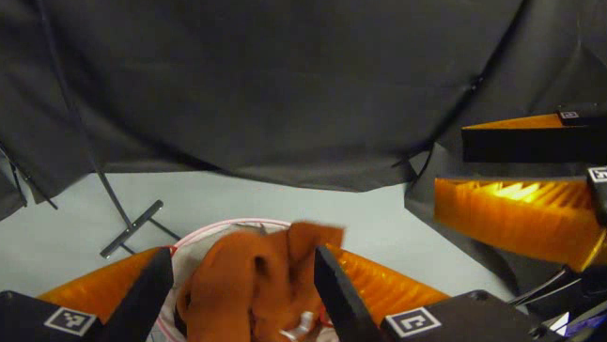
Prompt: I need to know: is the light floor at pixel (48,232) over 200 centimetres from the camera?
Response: nope

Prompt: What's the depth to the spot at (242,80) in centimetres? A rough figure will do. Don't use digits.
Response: seventy-two centimetres

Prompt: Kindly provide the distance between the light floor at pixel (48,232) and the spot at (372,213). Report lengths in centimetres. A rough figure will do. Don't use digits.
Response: one hundred thirty-two centimetres

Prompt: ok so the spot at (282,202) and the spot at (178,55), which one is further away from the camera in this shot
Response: the spot at (282,202)

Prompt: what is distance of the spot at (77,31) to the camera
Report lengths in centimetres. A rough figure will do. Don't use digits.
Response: fifty-one centimetres

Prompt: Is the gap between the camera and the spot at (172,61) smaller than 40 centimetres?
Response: nope

